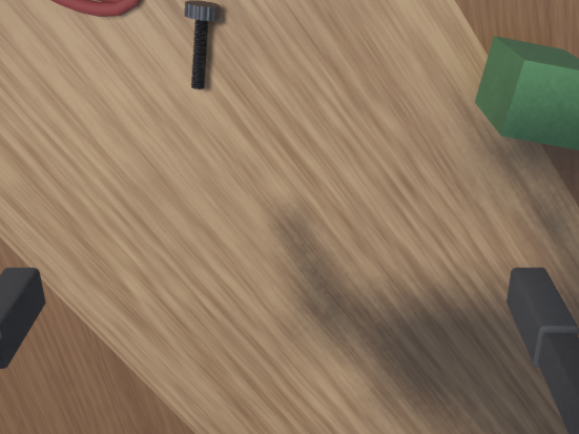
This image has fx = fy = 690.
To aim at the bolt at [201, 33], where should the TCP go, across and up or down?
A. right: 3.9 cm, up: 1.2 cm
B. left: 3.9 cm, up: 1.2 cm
B
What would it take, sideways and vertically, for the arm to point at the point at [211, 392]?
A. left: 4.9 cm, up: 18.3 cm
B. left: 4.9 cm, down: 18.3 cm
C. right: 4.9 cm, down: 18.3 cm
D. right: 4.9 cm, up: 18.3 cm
B
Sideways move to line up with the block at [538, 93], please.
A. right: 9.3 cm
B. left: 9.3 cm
A
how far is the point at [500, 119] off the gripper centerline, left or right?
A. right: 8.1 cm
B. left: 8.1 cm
A
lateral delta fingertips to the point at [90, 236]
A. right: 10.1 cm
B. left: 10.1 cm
B
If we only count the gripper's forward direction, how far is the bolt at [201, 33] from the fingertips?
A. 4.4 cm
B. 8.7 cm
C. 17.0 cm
C
